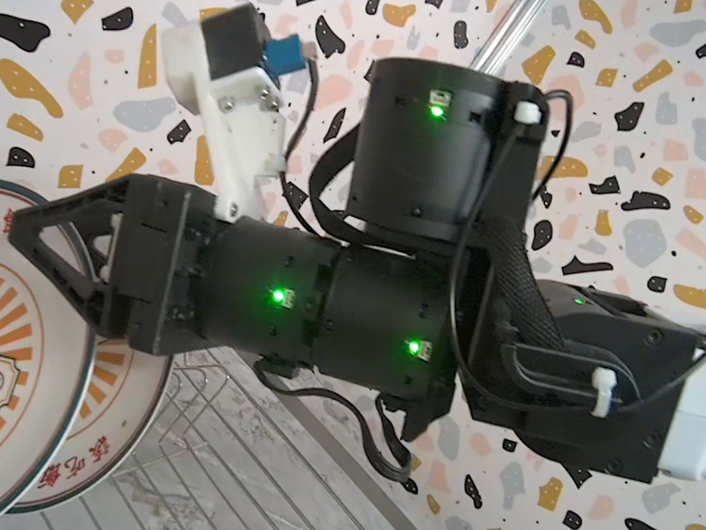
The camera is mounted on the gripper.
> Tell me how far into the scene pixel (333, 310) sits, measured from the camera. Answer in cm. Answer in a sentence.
The camera is separated from pixel (333, 310) by 22.3 centimetres.
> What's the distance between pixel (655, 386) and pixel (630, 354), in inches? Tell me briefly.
Straight-line distance, pixel (655, 386) to pixel (630, 354): 0.6 inches.
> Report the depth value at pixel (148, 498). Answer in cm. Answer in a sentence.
Pixel (148, 498) is at a depth of 42.5 centimetres.
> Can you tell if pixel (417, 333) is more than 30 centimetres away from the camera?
No
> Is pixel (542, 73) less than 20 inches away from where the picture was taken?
No
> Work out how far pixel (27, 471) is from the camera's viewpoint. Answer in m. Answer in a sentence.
The range from the camera to pixel (27, 471) is 0.240 metres.
